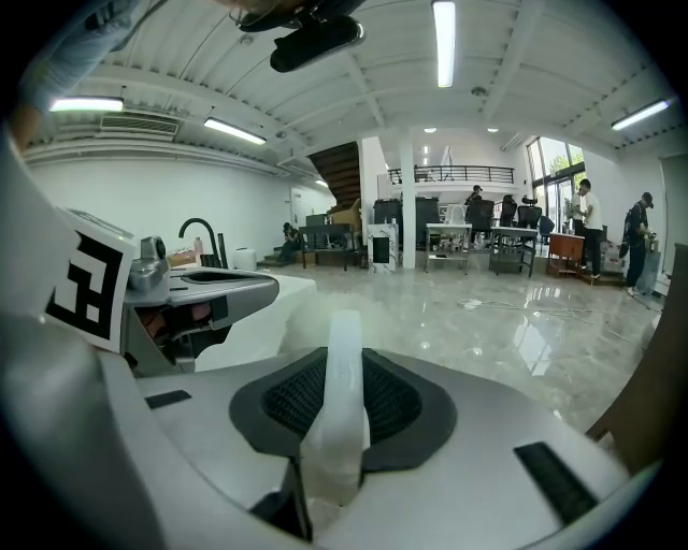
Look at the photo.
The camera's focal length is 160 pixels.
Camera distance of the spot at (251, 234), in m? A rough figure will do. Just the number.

3.9

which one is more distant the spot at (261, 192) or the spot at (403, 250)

spot at (261, 192)

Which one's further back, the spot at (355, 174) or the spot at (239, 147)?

spot at (355, 174)

